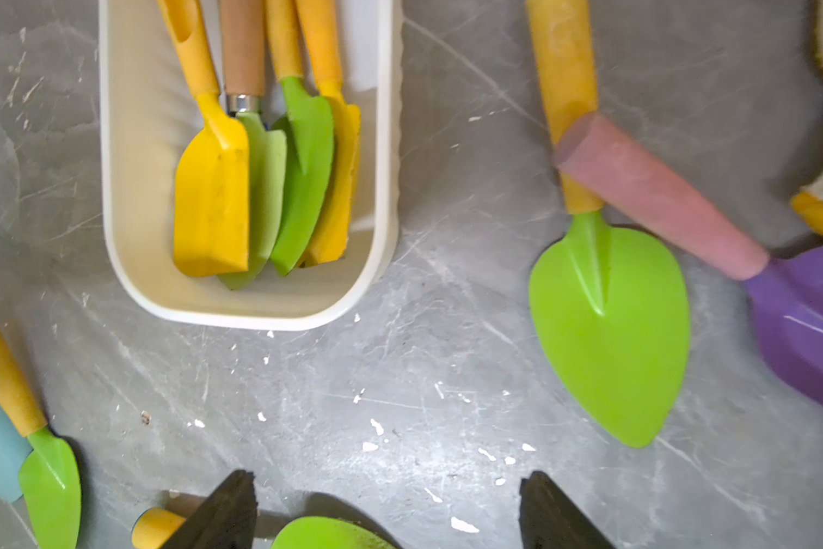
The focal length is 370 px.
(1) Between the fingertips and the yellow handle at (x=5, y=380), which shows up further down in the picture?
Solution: the fingertips
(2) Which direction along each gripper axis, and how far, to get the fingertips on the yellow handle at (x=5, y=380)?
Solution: left by 30.0 centimetres, down by 11.1 centimetres and forward by 16.6 centimetres
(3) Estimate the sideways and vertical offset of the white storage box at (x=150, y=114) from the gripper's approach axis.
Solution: left by 13.7 centimetres and up by 7.3 centimetres
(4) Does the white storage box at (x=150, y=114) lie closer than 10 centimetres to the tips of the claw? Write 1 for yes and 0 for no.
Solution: 0
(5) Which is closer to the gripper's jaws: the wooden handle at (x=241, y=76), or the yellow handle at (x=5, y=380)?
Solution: the wooden handle
